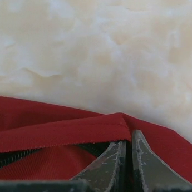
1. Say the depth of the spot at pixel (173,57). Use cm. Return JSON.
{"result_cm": 18.9}
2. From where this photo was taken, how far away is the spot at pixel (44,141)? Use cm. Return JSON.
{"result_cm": 15.7}
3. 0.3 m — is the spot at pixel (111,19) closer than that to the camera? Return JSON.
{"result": true}
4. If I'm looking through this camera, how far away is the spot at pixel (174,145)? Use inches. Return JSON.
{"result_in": 6.9}
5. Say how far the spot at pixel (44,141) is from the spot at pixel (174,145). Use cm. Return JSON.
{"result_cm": 9.4}
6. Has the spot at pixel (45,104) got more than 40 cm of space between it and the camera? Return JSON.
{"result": false}
